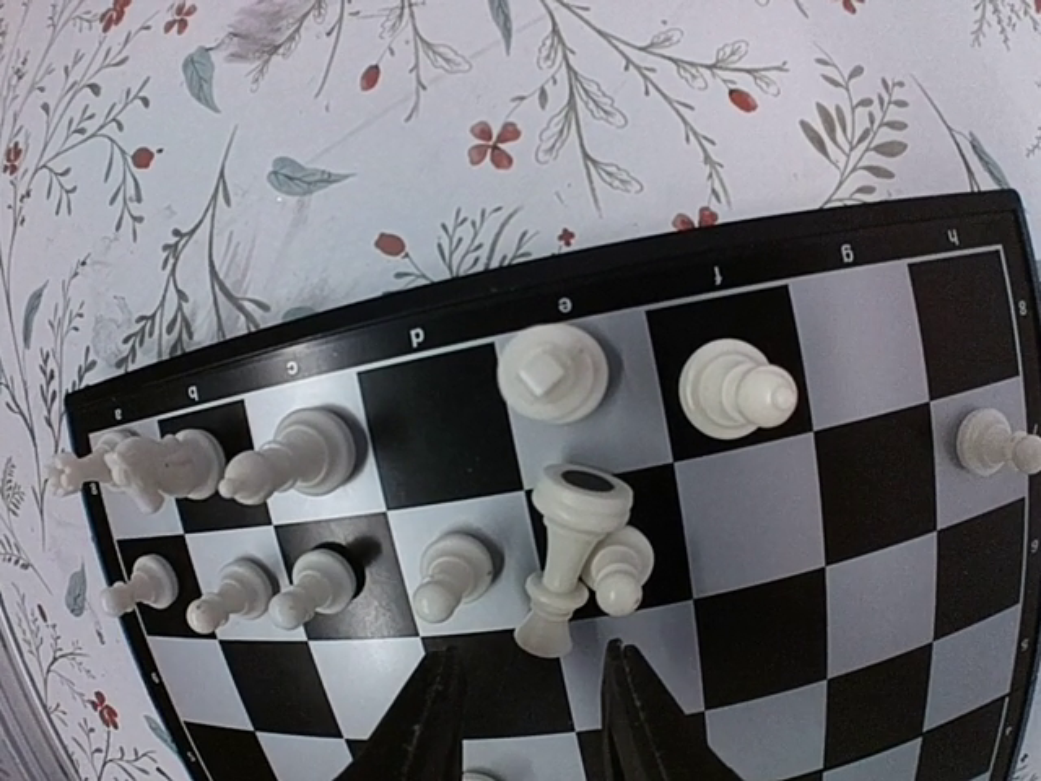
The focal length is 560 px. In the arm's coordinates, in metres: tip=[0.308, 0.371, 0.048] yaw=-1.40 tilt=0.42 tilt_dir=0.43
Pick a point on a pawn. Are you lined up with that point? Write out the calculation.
Pawn: pixel (620, 568)
Going straight down, the gripper lands at: (538, 631)
Gap right in the image ≈ 0.016 m
Gap up in the image ≈ 0.018 m
Image right, in the arm's axes = (cos(yaw), sin(yaw)) = (cos(-1.40), sin(-1.40)) = (0.170, -0.985)
Image up, in the arm's axes = (-sin(yaw), cos(yaw)) = (0.985, 0.170)
Move = gap right · image right + gap up · image up = 0.016 · (0.170, -0.985) + 0.018 · (0.985, 0.170) = (0.020, -0.013) m
Target = tip + move = (0.308, 0.371) + (0.020, -0.013) = (0.328, 0.358) m
Length of the move = √(0.020² + (-0.013)²) = 0.024 m
Lined up (within 0.02 m)? 0.024 ≥ 0.02, so no
